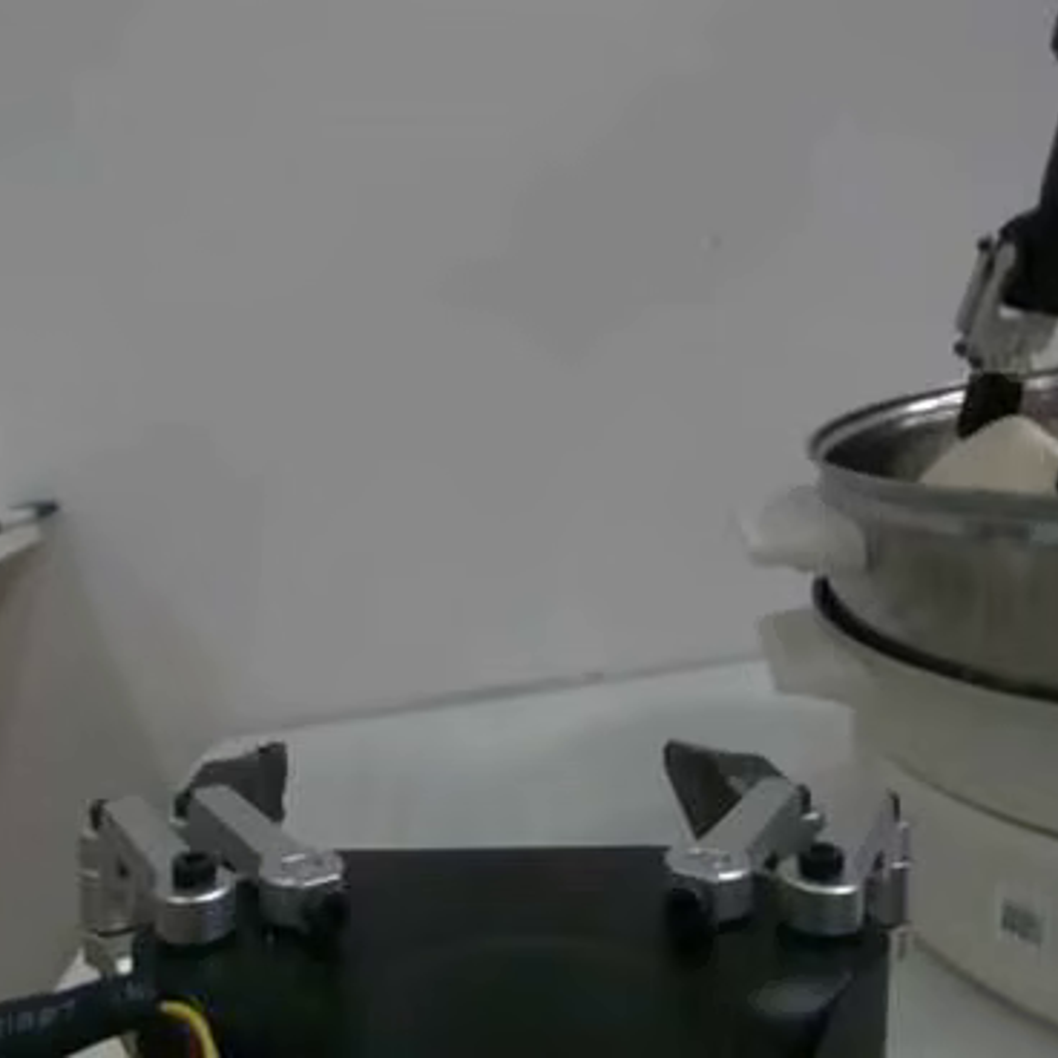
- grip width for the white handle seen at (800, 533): 49 millimeters.
